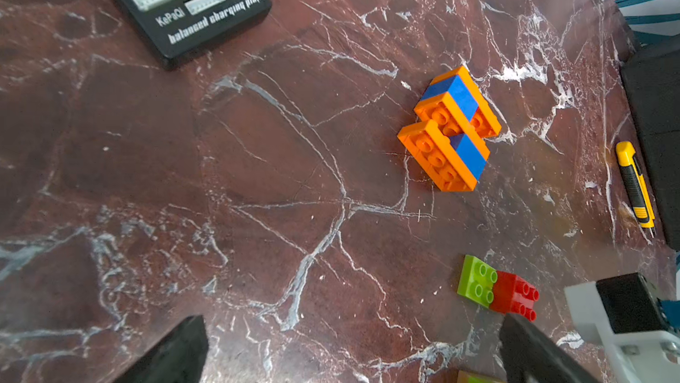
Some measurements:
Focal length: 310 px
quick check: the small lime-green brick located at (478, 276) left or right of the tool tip Right.
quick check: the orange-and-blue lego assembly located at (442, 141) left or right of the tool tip Right.
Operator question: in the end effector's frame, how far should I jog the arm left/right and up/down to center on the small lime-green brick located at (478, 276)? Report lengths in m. Right: 0.11m, down: 0.12m.
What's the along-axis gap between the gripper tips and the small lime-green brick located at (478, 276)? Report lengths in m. About 0.13m.
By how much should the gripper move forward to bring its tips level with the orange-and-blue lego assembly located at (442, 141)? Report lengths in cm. About 14cm.
